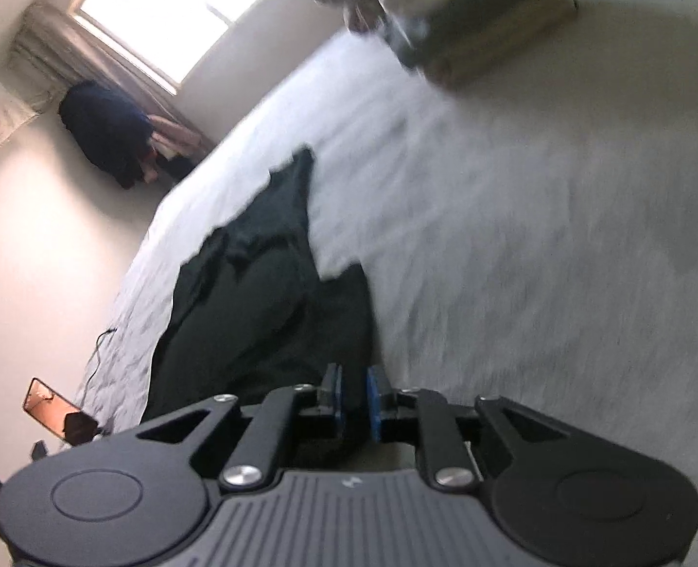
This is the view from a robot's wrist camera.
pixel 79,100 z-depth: 178.4 centimetres
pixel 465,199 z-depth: 22.3 centimetres
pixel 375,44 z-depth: 66.6 centimetres
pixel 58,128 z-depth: 185.2 centimetres
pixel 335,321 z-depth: 23.3 centimetres
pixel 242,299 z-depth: 38.0 centimetres
